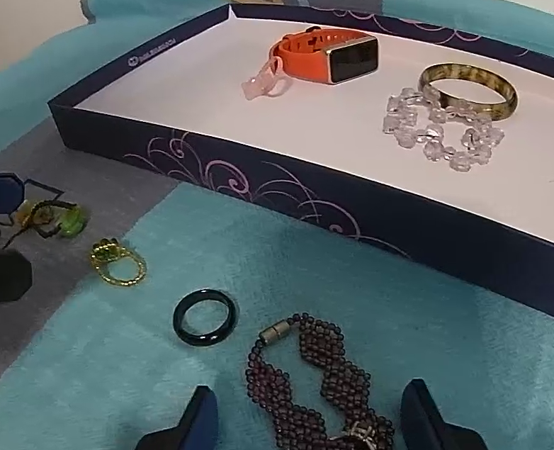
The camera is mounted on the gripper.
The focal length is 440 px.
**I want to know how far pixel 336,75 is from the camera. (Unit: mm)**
256 mm

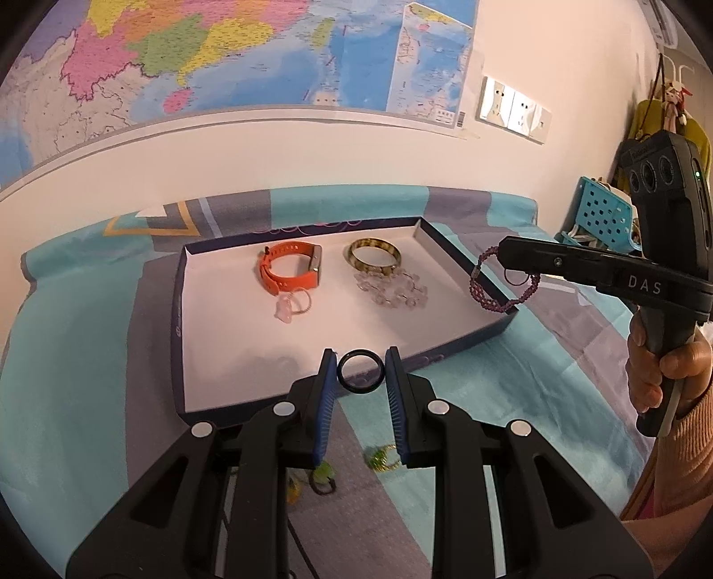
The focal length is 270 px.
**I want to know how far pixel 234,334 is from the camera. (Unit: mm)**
207 mm

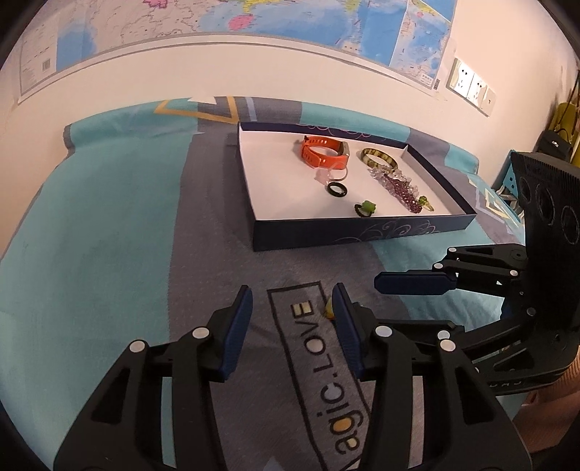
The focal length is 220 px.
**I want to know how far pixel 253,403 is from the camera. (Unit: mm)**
92 mm

